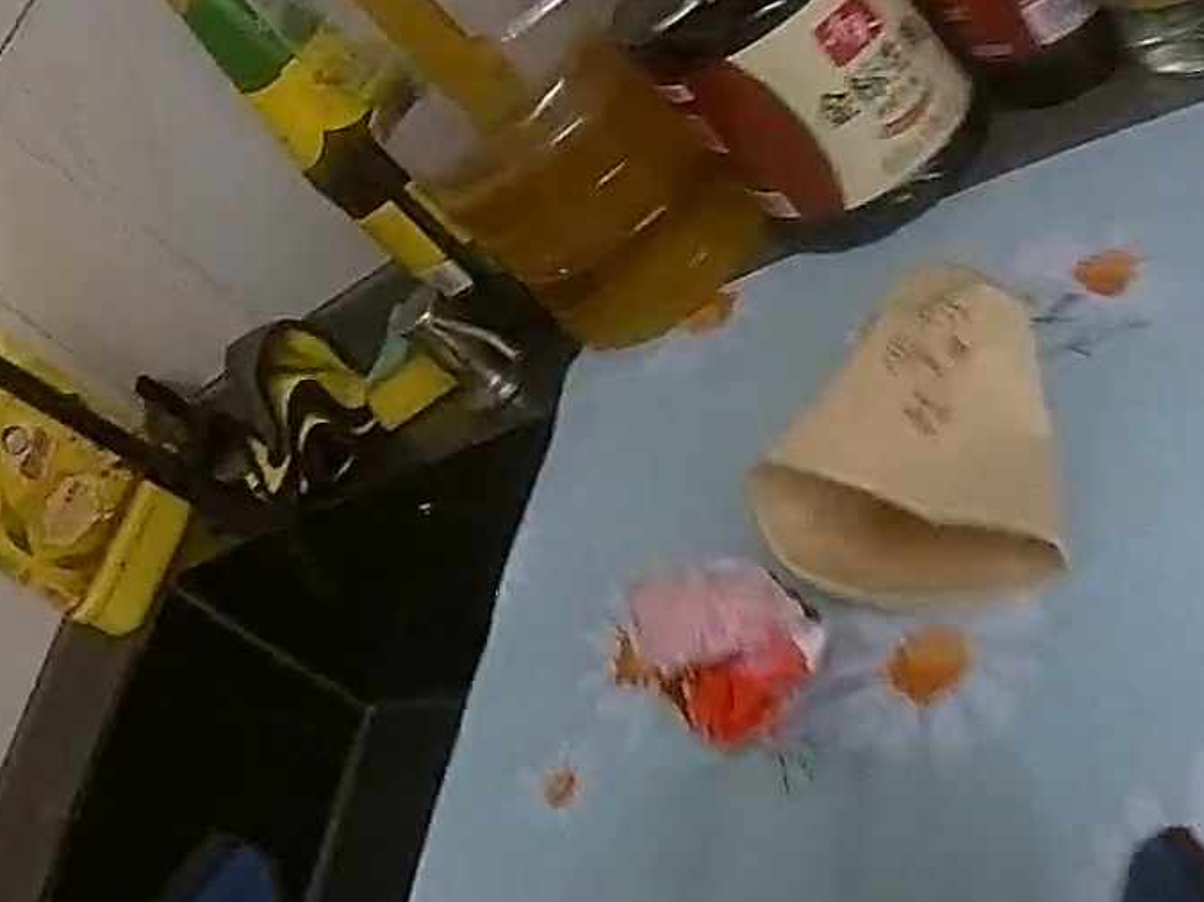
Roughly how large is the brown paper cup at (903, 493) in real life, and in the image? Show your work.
Real size ≈ 8.0 cm
Edges: (885, 303), (914, 606)
Size in pixels = √((914 − 885)² + (606 − 303)²) = 304 px
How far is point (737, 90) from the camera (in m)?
0.348
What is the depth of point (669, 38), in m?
0.342
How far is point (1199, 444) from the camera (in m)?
0.261
